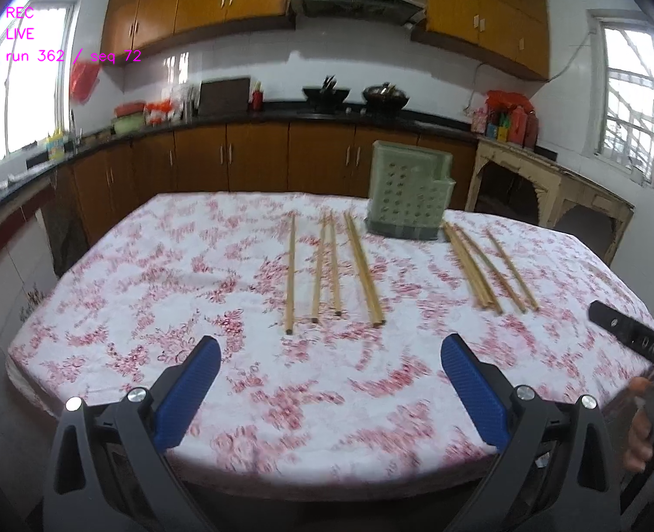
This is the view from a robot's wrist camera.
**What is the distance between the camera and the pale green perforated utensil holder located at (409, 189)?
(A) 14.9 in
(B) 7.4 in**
A

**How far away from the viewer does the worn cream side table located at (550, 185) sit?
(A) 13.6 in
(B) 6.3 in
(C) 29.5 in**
C

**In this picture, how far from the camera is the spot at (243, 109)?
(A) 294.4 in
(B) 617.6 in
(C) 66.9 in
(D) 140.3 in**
C

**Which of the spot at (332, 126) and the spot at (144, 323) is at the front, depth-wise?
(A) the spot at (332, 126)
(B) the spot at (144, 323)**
B

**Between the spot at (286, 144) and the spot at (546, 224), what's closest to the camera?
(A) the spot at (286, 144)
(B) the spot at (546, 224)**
B

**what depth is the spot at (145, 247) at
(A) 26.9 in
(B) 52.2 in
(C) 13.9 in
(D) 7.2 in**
C

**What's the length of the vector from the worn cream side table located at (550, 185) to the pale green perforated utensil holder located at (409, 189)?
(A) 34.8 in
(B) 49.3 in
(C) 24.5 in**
A

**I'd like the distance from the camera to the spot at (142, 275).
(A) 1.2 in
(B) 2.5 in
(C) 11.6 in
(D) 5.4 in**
C

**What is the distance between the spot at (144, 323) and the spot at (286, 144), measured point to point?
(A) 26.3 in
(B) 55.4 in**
B

